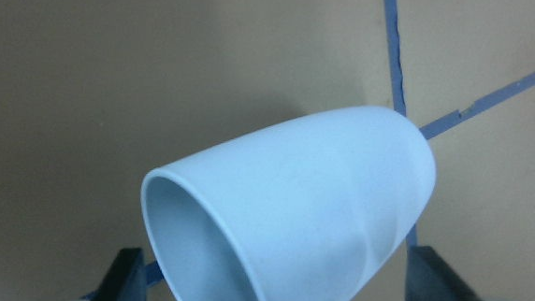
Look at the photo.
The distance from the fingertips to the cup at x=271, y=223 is 1.5 in.
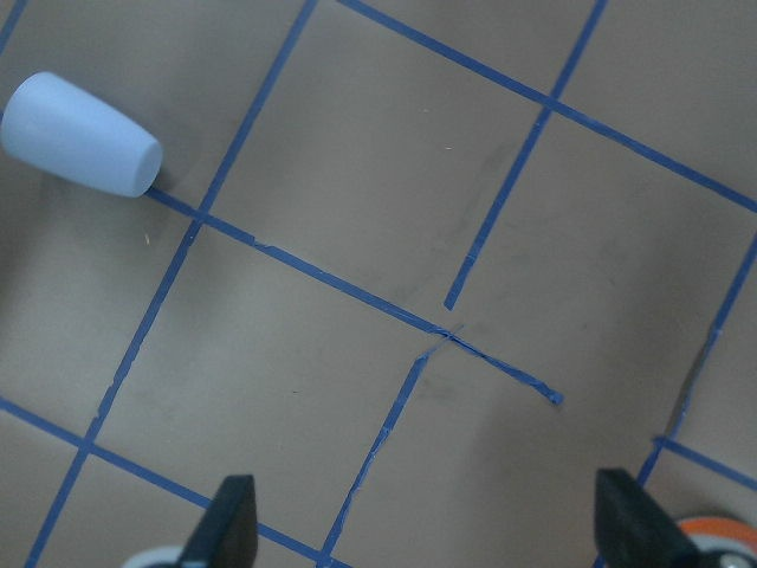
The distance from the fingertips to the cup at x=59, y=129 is 16.7 in.
